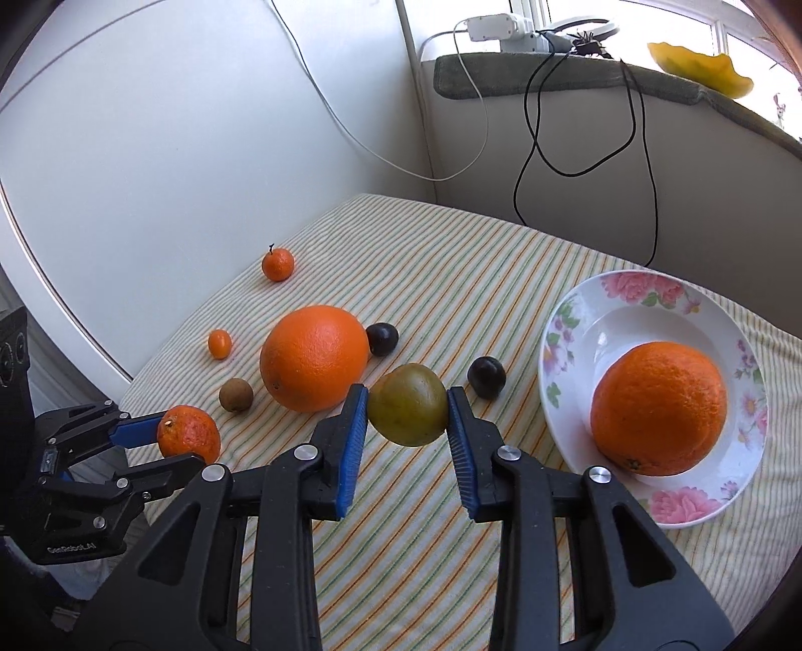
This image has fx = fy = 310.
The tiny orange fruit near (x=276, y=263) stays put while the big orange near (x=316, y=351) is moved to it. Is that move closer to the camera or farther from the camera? Farther
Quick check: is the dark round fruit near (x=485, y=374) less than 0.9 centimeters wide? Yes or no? No
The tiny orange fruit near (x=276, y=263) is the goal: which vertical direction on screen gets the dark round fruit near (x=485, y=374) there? Up
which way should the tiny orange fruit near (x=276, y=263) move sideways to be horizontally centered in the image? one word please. Right
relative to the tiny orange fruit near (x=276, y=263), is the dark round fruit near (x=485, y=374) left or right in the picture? Right
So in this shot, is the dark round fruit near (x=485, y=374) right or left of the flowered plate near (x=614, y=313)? Left
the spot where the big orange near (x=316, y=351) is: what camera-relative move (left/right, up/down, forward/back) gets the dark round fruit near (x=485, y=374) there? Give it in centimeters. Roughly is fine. Left: 10 centimeters, up: 1 centimeter and back: 1 centimeter
